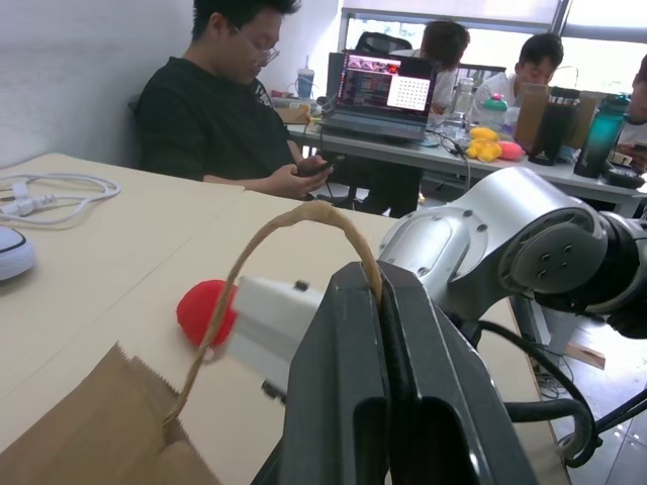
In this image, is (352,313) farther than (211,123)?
No

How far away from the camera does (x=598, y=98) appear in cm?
108.5

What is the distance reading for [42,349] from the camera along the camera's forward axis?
353mm

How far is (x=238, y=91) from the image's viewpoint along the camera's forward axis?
101.9 cm

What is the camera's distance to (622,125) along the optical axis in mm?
1028

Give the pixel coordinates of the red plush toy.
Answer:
[207,307]

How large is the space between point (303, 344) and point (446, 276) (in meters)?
0.155

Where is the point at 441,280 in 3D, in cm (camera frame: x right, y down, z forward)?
(5.9, 1.8, 20.8)

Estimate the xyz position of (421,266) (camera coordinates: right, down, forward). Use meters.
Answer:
(0.048, 0.011, 0.207)

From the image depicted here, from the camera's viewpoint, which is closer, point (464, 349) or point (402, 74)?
point (464, 349)

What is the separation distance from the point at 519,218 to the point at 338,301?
0.175 m

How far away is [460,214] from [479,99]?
1394 mm

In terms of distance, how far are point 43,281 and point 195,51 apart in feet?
2.512

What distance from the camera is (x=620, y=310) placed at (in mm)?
256

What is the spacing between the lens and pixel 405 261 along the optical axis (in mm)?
212

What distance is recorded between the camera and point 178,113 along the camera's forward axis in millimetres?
912

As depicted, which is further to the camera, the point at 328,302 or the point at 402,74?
the point at 402,74

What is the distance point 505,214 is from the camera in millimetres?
220
